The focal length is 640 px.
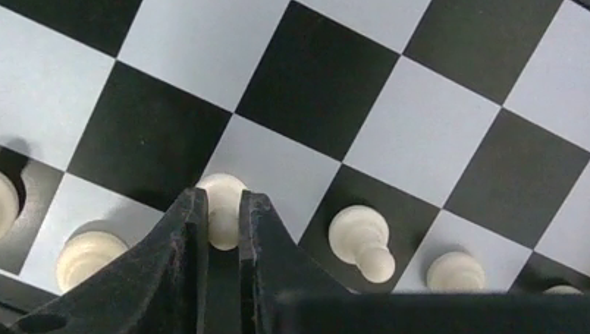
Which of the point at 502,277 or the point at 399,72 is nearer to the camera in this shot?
the point at 399,72

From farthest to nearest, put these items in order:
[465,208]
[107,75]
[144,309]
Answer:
[465,208]
[107,75]
[144,309]

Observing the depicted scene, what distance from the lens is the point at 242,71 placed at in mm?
156

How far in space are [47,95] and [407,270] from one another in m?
0.11

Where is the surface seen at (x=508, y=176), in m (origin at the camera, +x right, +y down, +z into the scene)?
(0.058, 0.002, 0.178)

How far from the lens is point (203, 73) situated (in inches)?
6.09

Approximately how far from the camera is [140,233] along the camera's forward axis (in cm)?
16.5

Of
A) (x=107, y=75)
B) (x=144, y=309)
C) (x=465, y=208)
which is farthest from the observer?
(x=465, y=208)

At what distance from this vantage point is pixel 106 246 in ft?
0.52

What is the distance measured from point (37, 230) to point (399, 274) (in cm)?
9.8

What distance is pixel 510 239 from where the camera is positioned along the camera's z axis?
0.18 metres

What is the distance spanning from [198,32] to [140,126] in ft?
0.09

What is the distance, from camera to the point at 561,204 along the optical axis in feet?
0.60

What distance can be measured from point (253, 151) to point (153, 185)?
0.03 m

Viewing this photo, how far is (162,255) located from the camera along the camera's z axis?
0.351 ft

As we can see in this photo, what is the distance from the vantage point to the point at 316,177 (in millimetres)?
168

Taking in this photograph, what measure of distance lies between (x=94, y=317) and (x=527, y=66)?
132 mm

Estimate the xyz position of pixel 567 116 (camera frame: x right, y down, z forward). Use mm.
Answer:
(73, -14, 175)

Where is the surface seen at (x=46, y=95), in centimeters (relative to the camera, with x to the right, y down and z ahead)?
(-6.0, -1.7, 15.0)

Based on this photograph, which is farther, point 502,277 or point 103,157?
point 502,277

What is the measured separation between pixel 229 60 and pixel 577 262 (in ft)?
0.38

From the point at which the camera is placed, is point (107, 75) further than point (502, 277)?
No

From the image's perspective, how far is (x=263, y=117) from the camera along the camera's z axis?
161 millimetres
